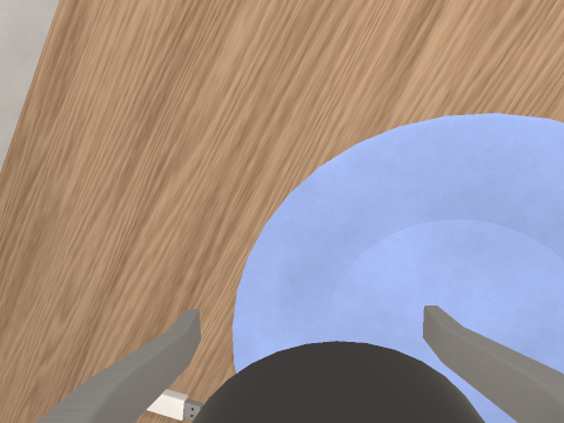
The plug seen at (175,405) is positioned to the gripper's left.
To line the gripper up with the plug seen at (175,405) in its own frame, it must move ten centimetres down.
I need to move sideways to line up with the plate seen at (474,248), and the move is nine centimetres right.
